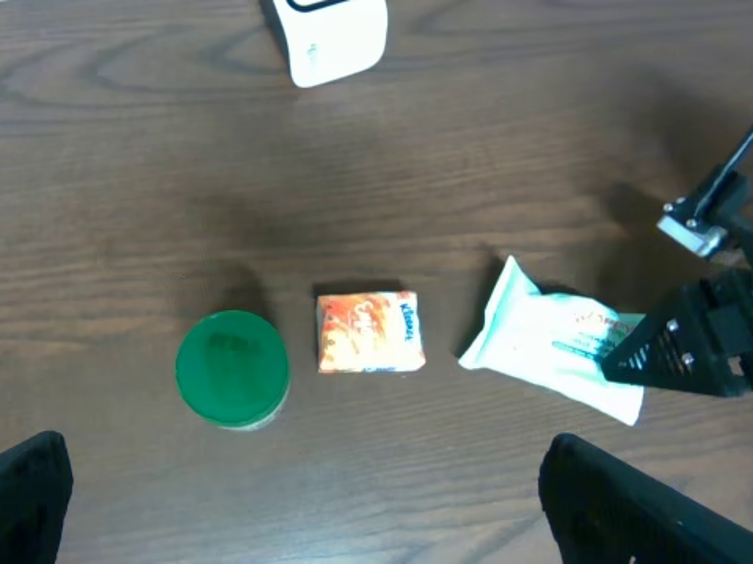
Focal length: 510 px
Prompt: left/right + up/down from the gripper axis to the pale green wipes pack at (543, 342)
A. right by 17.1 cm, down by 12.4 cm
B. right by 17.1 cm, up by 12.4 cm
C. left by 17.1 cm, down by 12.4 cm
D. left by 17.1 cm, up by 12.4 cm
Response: A

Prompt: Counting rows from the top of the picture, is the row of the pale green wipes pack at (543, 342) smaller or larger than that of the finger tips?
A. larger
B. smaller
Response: B

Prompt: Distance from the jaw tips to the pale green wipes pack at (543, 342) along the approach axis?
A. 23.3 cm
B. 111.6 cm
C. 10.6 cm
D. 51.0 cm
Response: A

